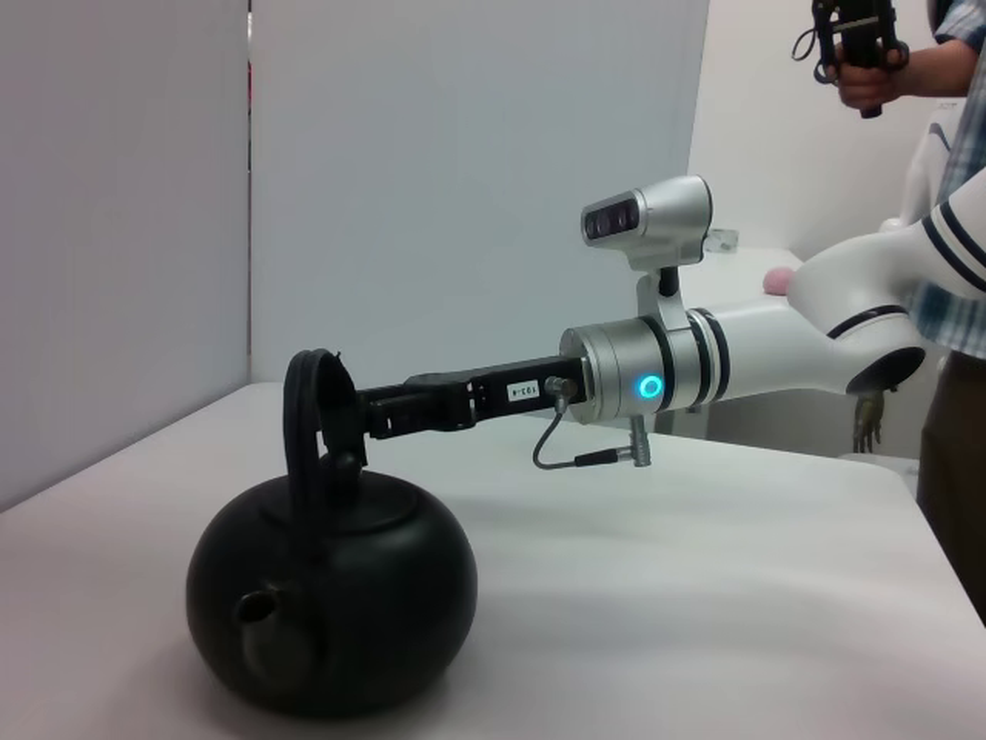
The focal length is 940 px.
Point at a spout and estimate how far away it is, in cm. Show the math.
Location: (279, 648)
Edges: (240, 600), (303, 684)
Apparent span = √((303 - 240)² + (684 - 600)²) = 105 px
True span ≈ 4.3 cm
Depth = focal length × true span / apparent span = 940 × 4.3 / 105 = 38.5 cm
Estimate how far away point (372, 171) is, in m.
0.862
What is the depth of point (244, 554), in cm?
39.3
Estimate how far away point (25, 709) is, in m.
0.417
